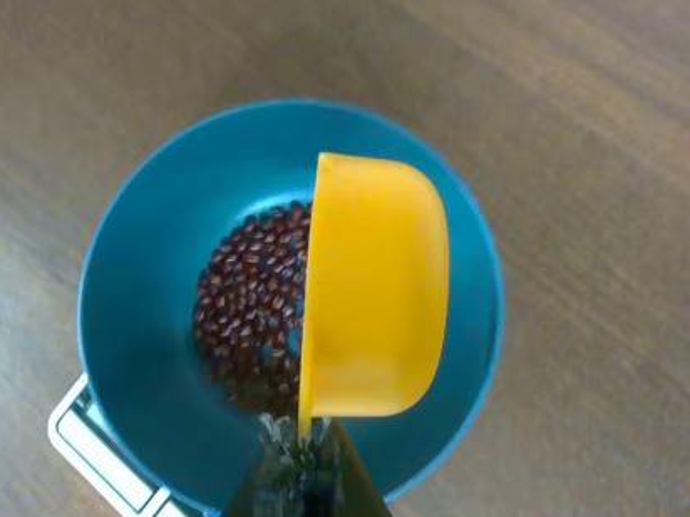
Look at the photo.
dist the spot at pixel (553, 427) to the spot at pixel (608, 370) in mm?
44 millimetres
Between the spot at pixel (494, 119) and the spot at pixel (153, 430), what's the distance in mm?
258 millimetres
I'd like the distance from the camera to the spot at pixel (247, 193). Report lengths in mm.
273 millimetres
